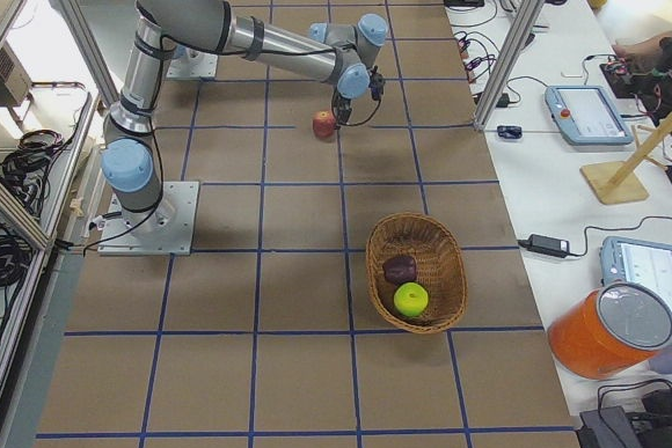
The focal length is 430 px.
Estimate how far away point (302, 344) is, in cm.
105.1
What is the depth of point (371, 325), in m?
1.071
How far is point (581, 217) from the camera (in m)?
1.332
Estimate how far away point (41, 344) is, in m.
1.904
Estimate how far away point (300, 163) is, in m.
1.346
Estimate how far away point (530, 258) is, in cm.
125.3
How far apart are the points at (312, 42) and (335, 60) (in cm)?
6.4
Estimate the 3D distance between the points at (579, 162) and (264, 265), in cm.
113.2
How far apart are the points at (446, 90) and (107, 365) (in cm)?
139.2
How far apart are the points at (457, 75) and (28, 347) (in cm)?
208.9
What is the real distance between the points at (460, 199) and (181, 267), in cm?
82.9
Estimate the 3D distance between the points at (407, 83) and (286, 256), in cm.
83.5
